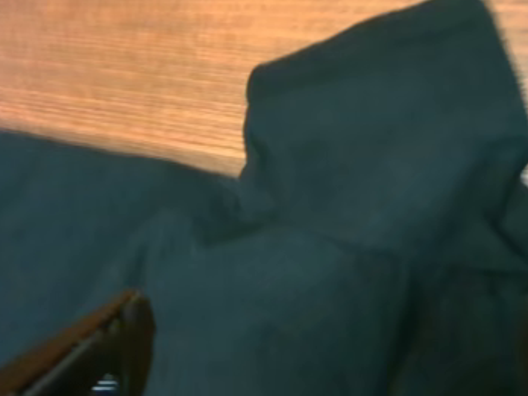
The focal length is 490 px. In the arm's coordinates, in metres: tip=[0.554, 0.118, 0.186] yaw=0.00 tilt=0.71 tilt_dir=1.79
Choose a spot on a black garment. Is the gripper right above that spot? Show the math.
Black garment: pixel (336, 270)
Going straight down, the gripper lands at: (395, 285)
Gap right in the picture: about -0.033 m
Gap up in the picture: about 0.008 m
Picture right, in the arm's axes = (cos(yaw), sin(yaw)) = (cos(0.00), sin(0.00)) = (1.000, 0.000)
Picture up, in the arm's axes = (-sin(yaw), cos(yaw)) = (0.000, 1.000)
Move = gap right * picture right + gap up * picture up = -0.033 * (1.000, 0.000) + 0.008 * (0.000, 1.000) = (-0.033, 0.008) m
Goal = tip + move = (0.554, 0.118) + (-0.033, 0.008) = (0.521, 0.126) m
Length of the move = sqrt((-0.033)^2 + 0.008^2) = 0.034 m
Lined up (within 0.02 m)? 0.034 >= 0.02, so no
